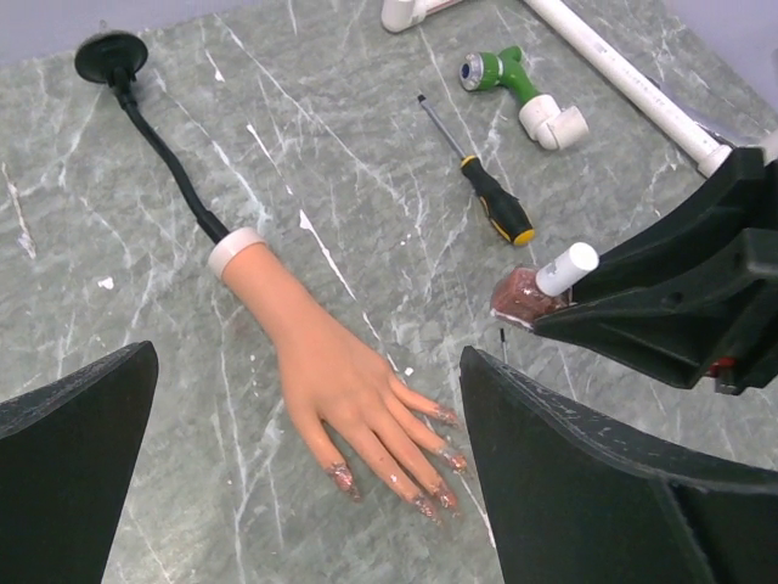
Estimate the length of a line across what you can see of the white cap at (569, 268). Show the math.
Real size ≈ 3.3 cm
Edge pixels: (540, 290), (593, 250)
Size in pixels = √((593 − 540)² + (290 − 250)²) = 66 px
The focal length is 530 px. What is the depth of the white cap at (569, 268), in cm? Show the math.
Distance = focal length × real size ÷ size in pixels = 530 × 3.3 ÷ 66 = 26.5 cm
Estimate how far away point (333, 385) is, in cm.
38.5
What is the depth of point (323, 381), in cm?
38.5
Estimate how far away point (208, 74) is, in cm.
54.2
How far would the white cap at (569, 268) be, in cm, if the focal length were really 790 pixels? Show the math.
Distance = focal length × real size ÷ size in pixels = 790 × 3.3 ÷ 66 = 39.5 cm
